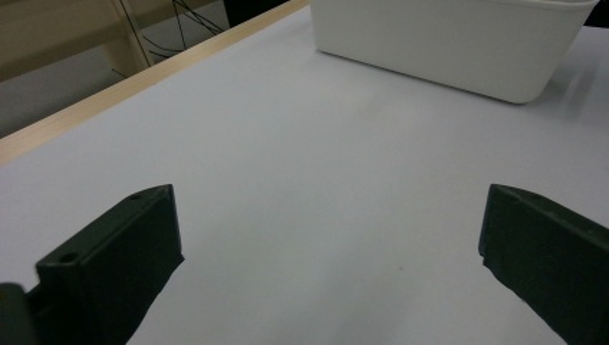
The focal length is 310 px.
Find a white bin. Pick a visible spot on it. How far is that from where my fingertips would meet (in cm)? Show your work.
Where the fingertips would meet: at (331, 193), depth ≈ 11.4 cm
White bin: at (484, 46), depth ≈ 28.9 cm
Ahead = object depth − fingertip depth = 28.9 − 11.4 = 17.5 cm
Right of the fingertips ≈ 15.8 cm
Down from the fingertips ≈ -12.5 cm
Total distance = √(ahead² + right² + down²) = √(17.5² + 15.8² + (-12.5)²) = 26.7 cm
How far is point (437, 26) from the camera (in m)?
0.302
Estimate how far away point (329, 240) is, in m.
0.217
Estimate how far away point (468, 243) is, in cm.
20.9
